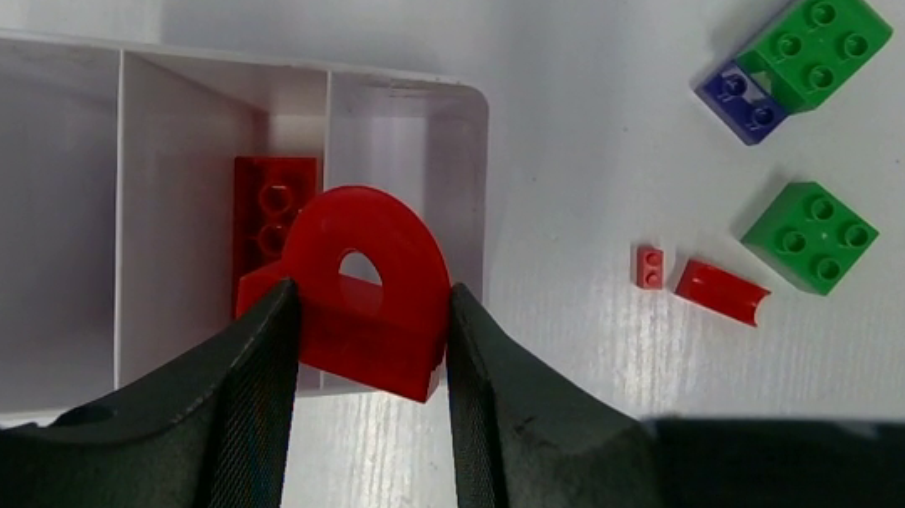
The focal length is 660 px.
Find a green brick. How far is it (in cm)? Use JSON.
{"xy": [810, 235], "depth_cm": 24.6}
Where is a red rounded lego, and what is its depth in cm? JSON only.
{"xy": [364, 299], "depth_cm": 14.4}
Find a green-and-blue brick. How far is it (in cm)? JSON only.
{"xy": [796, 54], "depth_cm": 23.1}
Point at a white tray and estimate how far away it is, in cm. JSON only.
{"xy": [0, 46], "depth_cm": 16.3}
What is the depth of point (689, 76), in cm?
26.5
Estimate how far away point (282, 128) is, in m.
0.275
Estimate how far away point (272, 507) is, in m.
0.113
